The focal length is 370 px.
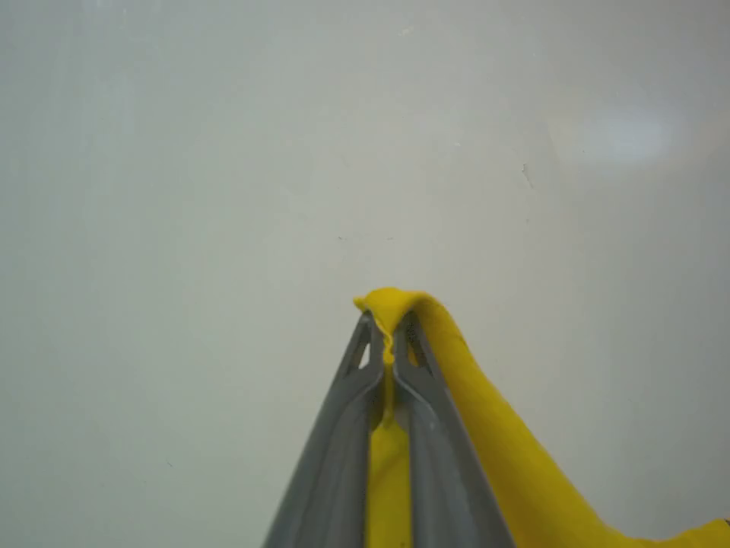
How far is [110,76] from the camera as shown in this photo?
52.3cm

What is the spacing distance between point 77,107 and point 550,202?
738mm

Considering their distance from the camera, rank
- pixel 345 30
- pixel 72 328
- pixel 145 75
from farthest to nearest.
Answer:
pixel 345 30, pixel 145 75, pixel 72 328

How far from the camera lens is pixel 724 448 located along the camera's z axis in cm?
57.5

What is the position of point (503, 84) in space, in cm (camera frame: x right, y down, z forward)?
(25.8, -35.6, 67.4)

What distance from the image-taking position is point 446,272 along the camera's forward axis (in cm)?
58.2

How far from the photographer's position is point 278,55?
58.3 centimetres

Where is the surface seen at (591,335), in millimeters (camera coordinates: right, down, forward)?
(385, 105, 611)

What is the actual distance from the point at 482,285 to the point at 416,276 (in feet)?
0.377

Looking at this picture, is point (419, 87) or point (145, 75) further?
point (419, 87)

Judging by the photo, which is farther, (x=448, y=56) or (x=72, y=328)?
(x=448, y=56)

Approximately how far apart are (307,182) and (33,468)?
471mm

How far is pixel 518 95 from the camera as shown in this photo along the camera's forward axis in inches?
26.67

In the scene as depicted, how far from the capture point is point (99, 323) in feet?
1.554

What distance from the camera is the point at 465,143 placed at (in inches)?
25.00

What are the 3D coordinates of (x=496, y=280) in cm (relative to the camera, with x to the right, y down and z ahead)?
(21.5, 1.1, 60.2)

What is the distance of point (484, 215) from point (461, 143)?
131mm

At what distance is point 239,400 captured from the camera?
1.605 feet

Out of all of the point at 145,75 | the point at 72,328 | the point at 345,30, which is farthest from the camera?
the point at 345,30

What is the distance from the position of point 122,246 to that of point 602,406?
72.6cm

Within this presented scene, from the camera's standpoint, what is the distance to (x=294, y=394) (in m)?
0.502

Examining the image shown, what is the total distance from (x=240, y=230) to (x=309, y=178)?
12.4 cm
